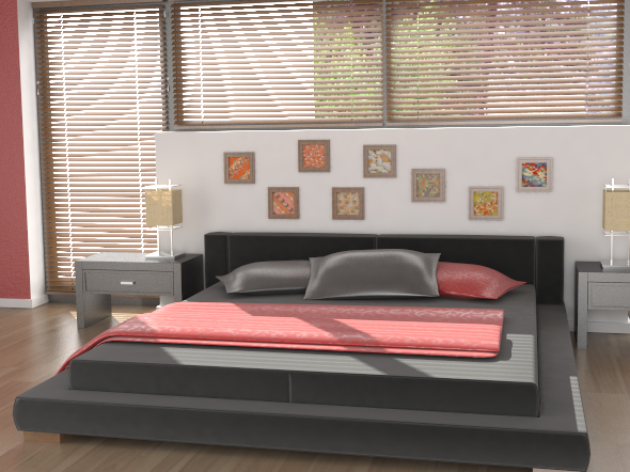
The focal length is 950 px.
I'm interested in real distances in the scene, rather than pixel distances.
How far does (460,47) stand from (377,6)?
580mm

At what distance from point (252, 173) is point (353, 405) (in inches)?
103

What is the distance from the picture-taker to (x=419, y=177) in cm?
573

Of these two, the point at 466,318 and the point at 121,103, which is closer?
the point at 466,318

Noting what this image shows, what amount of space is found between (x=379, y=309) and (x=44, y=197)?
3045 millimetres

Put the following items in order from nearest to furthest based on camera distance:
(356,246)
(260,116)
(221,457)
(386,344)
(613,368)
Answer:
(221,457), (386,344), (613,368), (356,246), (260,116)

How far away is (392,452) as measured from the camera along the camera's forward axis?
3.41 meters

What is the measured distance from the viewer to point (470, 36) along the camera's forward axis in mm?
5833

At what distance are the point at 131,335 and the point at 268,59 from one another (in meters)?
2.65

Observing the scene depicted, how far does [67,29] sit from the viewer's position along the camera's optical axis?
6468mm

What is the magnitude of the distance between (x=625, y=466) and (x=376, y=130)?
2811mm

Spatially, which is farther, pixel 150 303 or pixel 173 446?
pixel 150 303

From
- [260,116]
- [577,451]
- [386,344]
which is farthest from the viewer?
[260,116]

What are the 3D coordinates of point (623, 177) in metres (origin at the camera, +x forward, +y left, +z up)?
(5.47, -1.76, 0.33)

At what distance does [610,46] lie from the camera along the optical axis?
5.72 m

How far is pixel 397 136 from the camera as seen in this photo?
18.8 ft

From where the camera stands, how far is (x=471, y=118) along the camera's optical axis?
588cm

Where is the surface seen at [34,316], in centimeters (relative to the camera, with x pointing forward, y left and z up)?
(622, 186, -53)

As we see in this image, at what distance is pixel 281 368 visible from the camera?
12.0 feet

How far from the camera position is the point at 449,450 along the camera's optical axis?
11.0 feet

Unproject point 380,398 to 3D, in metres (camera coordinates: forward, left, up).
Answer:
(3.56, -0.24, -0.61)

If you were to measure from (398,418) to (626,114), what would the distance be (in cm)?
309

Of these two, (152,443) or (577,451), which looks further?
(152,443)
